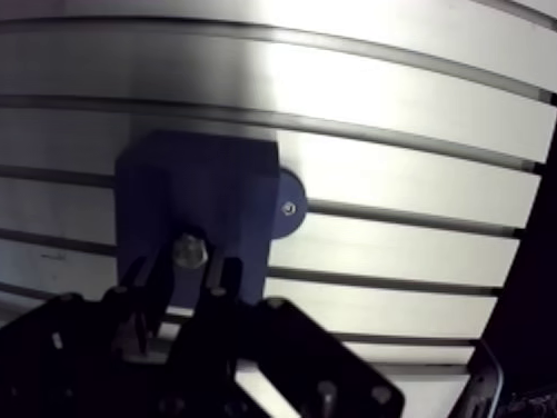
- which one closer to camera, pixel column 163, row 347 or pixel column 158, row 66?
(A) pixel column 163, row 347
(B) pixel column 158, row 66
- (B) pixel column 158, row 66
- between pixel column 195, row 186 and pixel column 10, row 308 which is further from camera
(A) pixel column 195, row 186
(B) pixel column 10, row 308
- (B) pixel column 10, row 308
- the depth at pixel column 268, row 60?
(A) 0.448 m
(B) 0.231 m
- (B) 0.231 m
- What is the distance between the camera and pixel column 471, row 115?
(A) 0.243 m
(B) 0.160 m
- (A) 0.243 m
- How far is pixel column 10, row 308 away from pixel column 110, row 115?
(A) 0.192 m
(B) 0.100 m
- (A) 0.192 m
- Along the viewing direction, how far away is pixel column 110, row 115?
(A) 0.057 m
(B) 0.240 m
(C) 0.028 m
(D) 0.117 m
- (B) 0.240 m
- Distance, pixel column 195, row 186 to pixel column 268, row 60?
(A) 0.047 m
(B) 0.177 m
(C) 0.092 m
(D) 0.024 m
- (C) 0.092 m
